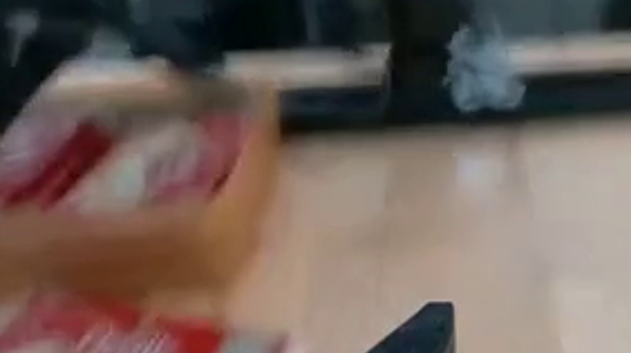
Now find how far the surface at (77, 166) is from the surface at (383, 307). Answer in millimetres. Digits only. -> 234
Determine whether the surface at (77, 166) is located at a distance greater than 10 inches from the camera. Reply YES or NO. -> YES
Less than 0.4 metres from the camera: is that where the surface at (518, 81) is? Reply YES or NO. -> NO
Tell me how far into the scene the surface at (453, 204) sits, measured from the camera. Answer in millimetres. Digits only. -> 490
